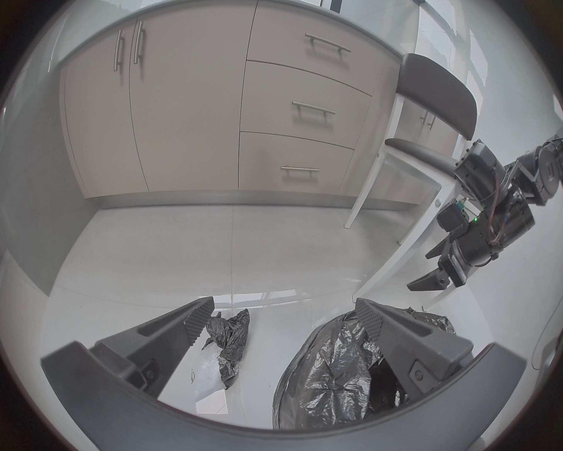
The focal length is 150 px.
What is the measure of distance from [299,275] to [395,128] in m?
0.600

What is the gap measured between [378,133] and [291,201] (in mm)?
509

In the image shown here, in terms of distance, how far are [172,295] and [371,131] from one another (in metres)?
0.898

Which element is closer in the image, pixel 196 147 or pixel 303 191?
pixel 196 147

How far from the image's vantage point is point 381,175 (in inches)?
25.82

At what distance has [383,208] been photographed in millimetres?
912

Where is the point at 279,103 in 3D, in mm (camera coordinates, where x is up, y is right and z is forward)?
(384, -4, 394)

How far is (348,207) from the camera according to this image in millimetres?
847

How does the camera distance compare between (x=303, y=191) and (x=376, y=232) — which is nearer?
(x=303, y=191)

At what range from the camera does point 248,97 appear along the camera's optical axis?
36.7 centimetres

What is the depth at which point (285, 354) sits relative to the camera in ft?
0.962

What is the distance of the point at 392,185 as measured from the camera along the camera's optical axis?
712 millimetres

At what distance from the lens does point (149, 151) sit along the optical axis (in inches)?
15.32

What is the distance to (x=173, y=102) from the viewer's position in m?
0.315

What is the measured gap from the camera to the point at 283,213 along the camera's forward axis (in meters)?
0.700

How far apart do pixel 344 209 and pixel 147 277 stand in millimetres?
945

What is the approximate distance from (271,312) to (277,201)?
0.500 m

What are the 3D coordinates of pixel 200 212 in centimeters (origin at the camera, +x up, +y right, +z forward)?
(6.1, -35.0, 61.3)

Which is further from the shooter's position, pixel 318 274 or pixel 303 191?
pixel 303 191

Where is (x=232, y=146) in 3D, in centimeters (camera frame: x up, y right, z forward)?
(26.9, -16.2, 46.1)

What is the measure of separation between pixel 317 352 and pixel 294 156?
22.15 inches

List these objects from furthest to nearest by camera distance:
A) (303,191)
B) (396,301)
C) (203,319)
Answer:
(303,191) → (396,301) → (203,319)

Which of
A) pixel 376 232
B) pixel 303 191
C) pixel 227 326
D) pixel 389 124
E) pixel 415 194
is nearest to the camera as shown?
pixel 227 326
